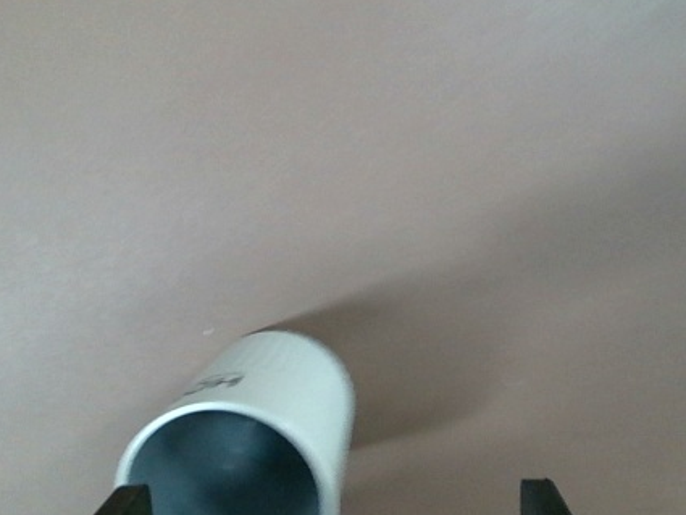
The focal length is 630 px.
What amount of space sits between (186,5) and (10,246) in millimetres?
154

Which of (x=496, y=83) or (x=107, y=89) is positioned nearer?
(x=496, y=83)

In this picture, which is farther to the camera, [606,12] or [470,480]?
[470,480]

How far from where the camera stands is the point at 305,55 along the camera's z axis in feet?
0.97

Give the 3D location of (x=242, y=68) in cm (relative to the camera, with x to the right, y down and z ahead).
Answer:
(-4.7, -9.0, 30.1)

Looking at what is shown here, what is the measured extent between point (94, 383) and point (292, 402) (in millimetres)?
161

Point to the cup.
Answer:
[250, 488]

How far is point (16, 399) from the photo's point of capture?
351 mm

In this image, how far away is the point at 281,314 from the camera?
1.059ft

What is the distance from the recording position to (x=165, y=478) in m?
0.25

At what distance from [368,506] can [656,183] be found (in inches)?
8.76

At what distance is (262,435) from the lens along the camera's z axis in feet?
0.97

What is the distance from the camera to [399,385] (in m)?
0.32

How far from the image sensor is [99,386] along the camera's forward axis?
0.34 m

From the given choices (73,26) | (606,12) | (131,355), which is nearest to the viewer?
(606,12)

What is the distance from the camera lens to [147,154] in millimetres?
316

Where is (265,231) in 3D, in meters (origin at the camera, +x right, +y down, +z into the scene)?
(-0.038, -0.013, 0.316)

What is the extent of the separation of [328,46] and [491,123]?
0.09m
